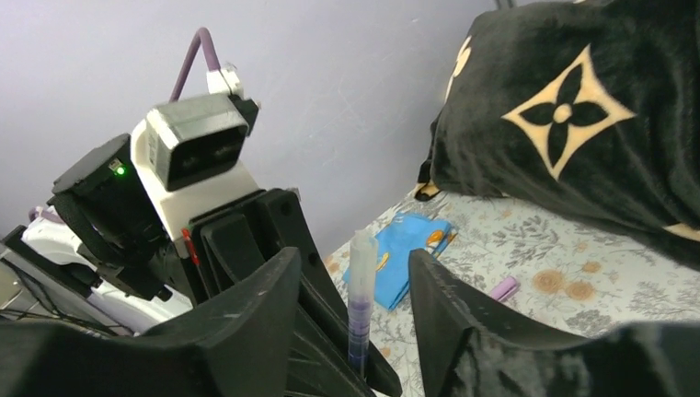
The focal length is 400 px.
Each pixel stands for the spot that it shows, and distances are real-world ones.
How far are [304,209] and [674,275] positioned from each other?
61.4 cm

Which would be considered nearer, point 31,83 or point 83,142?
point 31,83

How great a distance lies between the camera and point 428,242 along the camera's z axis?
66.6 centimetres

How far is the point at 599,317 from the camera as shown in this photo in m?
0.452

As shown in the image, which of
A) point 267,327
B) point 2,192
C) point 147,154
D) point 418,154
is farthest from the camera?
point 418,154

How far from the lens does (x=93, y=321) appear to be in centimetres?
73.1

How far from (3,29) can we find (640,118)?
2.686 feet

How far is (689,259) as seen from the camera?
17.06 inches

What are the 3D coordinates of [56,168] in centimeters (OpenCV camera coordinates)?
(-47.5, -4.9, 64.6)

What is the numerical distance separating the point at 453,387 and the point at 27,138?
2.492 ft

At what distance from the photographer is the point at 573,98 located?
1.520ft

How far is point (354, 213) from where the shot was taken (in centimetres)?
88.2

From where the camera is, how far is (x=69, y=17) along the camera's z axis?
1.929ft

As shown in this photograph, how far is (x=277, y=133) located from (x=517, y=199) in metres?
0.448

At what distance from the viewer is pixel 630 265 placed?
18.80 inches

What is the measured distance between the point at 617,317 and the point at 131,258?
49.5cm

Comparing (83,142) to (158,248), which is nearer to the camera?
(158,248)

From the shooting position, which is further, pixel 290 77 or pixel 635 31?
pixel 290 77

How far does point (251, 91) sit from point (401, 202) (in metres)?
0.367

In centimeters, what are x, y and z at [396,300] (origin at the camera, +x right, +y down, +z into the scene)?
(7.5, 16.2, 62.7)

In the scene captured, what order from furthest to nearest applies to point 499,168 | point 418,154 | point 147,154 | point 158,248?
point 418,154 → point 499,168 → point 158,248 → point 147,154

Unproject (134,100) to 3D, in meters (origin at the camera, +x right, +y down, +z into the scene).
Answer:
(-0.351, -0.159, 0.653)

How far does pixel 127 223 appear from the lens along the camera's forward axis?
0.817 ft
